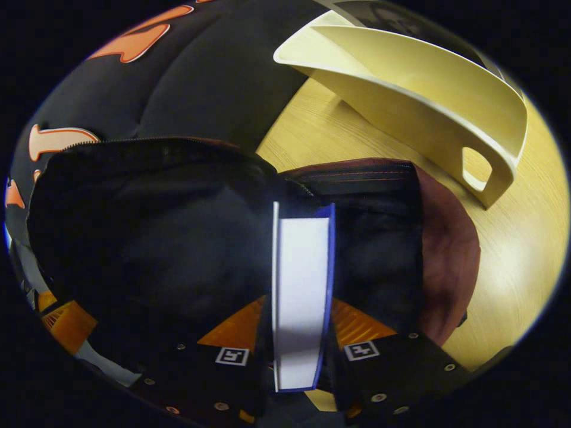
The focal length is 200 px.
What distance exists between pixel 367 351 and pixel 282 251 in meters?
0.075

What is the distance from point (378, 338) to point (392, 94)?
15.6 centimetres

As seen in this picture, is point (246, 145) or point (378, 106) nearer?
point (378, 106)

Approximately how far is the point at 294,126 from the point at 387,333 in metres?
0.435

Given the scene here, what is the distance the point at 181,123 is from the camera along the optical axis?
317 millimetres

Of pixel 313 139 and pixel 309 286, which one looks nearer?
pixel 309 286

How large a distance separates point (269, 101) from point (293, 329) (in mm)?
496

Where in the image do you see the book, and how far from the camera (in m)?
[300,285], 0.101 m

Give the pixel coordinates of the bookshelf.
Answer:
[437, 101]

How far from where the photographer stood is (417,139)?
0.143 meters

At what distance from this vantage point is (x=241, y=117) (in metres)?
0.389

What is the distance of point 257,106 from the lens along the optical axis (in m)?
0.386

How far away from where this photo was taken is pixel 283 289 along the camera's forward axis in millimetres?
100

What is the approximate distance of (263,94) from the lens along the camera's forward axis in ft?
1.203

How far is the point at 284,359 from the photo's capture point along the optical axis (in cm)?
9.0

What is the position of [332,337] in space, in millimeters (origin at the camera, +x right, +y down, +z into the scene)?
(24, 70, 74)

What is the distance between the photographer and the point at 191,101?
28.7cm

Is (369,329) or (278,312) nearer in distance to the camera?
(369,329)

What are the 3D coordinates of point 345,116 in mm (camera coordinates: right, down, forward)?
(106, -197, 288)
